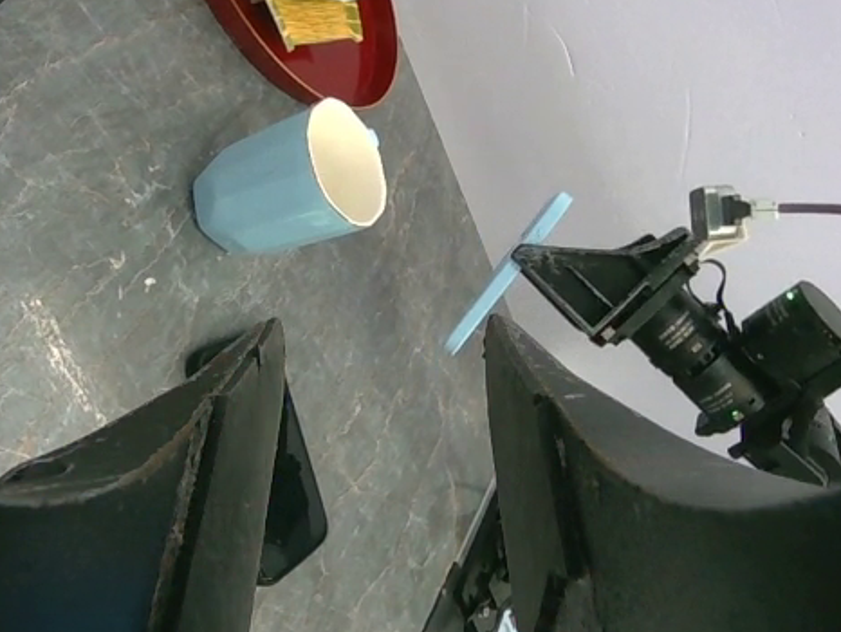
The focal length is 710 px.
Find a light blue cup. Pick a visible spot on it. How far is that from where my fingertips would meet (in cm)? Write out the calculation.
Where the fingertips would meet: pixel (383, 327), depth: about 14.9 cm
Light blue cup: pixel (298, 183), depth: about 41.1 cm
Forward = object depth - fingertip depth = 41.1 - 14.9 = 26.2 cm
Right of the fingertips: about -5.2 cm
Down from the fingertips: about -5.1 cm
Total distance = sqrt(forward^2 + right^2 + down^2) = sqrt(26.2^2 + (-5.2)^2 + (-5.1)^2) = 27.2 cm
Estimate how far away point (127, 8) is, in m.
0.469
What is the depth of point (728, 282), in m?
0.823
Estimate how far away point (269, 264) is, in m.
0.525
